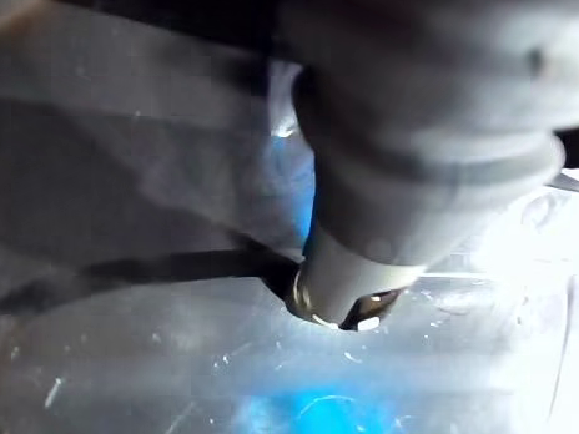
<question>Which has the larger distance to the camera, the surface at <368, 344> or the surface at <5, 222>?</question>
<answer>the surface at <368, 344></answer>
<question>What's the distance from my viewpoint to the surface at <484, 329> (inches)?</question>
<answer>about 6.0 inches</answer>
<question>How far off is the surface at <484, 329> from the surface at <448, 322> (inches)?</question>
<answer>about 0.8 inches</answer>
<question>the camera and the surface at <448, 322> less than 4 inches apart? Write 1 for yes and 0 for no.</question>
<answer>0</answer>
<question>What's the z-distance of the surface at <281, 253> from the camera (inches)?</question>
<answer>about 4.4 inches</answer>
